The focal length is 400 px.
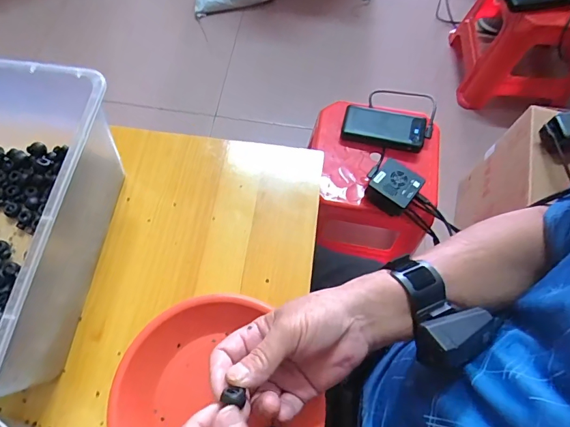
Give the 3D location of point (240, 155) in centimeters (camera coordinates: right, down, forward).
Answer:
(-5.6, -7.2, 49.1)

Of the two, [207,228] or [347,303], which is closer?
[347,303]

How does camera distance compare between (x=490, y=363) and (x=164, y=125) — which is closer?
(x=490, y=363)

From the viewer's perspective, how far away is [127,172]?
47.9 cm

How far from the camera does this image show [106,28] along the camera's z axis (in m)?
1.287

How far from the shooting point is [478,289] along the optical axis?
1.174 feet

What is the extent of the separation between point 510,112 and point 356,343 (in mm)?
939

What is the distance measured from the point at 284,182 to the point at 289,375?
0.769 ft

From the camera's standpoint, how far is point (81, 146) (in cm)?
33.5

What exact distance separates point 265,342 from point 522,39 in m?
1.114

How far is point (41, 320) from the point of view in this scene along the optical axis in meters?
0.359

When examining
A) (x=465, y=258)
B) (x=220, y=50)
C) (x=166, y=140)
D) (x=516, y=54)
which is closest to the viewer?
(x=465, y=258)

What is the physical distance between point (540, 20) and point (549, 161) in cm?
38.0

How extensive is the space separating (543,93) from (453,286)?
935 millimetres

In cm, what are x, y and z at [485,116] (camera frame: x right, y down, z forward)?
(51.0, -24.8, 102.9)

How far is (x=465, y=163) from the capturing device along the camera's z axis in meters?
1.010

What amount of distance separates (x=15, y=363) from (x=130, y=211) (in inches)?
7.58

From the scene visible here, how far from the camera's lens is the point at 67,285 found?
1.290 ft

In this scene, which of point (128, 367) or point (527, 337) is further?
point (128, 367)

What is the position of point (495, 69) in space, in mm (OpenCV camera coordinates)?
(569, -390, 1091)

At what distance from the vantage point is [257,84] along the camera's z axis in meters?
1.374

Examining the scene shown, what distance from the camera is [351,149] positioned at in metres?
0.764

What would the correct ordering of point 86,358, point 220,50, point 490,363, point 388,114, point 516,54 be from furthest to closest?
point 220,50 → point 516,54 → point 388,114 → point 86,358 → point 490,363
